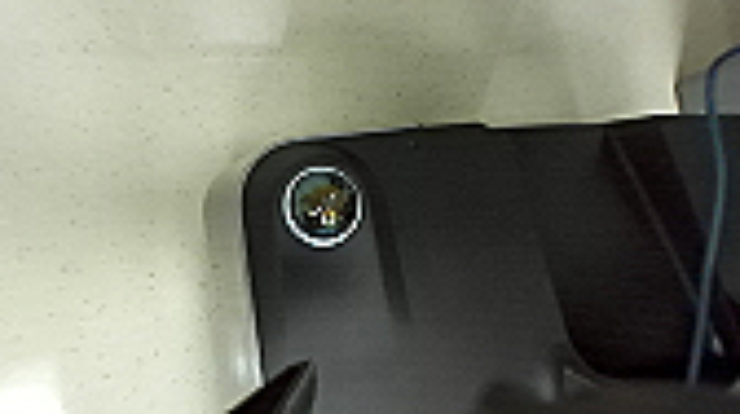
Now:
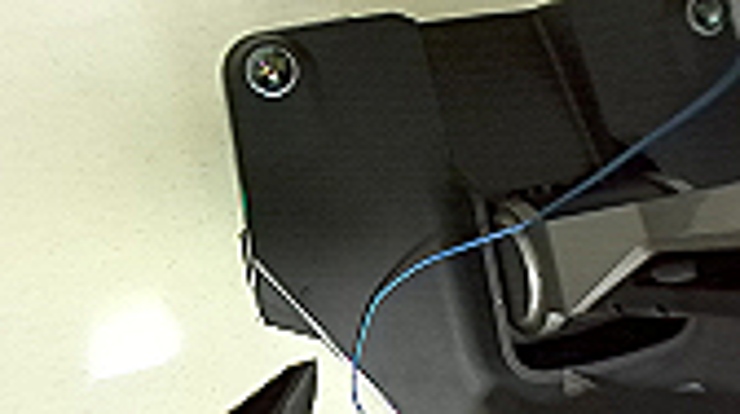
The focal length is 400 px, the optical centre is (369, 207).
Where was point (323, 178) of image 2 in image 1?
[400, 380]
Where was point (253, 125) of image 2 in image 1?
[288, 293]
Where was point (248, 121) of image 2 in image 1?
[281, 286]
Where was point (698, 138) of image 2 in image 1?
out of view
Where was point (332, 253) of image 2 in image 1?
out of view
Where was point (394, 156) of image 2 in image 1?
[498, 338]
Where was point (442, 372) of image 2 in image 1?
out of view
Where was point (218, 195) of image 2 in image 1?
[172, 325]
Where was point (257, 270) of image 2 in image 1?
out of view
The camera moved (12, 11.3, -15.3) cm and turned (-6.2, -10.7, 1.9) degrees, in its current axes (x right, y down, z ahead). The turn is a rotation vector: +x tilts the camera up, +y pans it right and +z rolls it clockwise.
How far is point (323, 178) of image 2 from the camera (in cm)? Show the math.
Same point in image 1: (400, 380)
Lens distortion: small
Without the rotation = (400, 380) rotated by (6.2, 10.7, -1.9) degrees = (479, 333)
Disparity in x = 479 - 323 = 156 px
Pixels from centre = 479 - 369 = 110 px
Depth = (focal length * move right - pixels from centre * move ahead) / disparity = (400 * 12 - 110 * (-15.3)) / 156 = (4800 - (-1683)) / 156 = 6483 / 156 = 41.6 cm
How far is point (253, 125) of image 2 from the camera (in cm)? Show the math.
Same point in image 1: (288, 293)
Lens distortion: small
Without the rotation = (288, 293) rotated by (6.2, 10.7, -1.9) degrees = (367, 249)
Disparity in y = 249 - 125 = 124 px
Pixels from centre = 249 - 207 = 42 px
Depth = (focal length * move down - pixels from centre * move ahead) / disparity = (400 * 11.3 - 42 * (-15.3)) / 124 = (4520 - (-642.6)) / 124 = 5162.6 / 124 = 41.6 cm
